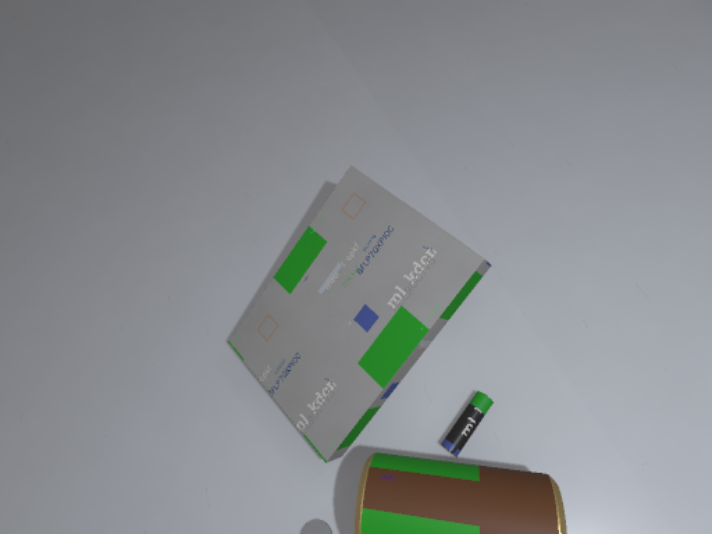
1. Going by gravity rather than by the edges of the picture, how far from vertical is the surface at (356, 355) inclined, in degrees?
67
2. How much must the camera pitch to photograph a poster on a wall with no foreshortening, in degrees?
59
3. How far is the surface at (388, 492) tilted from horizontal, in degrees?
14
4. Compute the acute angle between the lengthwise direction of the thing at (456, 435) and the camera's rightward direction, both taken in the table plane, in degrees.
50
